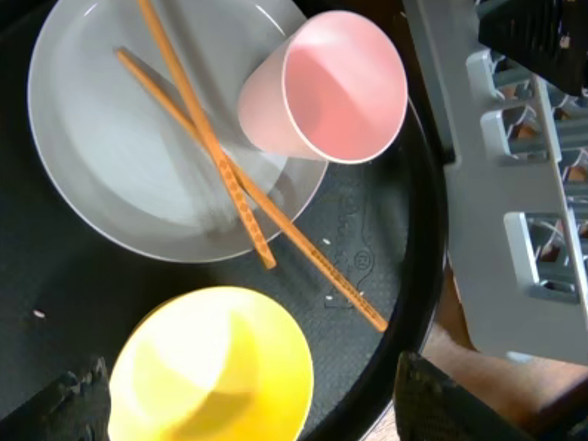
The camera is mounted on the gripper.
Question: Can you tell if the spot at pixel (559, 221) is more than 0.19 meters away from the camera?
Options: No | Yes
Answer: Yes

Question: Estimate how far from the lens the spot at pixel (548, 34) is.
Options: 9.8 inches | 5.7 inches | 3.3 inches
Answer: 9.8 inches

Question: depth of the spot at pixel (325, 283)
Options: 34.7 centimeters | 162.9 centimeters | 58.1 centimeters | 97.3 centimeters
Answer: 34.7 centimeters

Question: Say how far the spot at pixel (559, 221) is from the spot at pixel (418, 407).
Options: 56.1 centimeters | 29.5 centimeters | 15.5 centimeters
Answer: 29.5 centimeters

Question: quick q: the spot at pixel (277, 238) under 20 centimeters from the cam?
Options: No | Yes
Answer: No

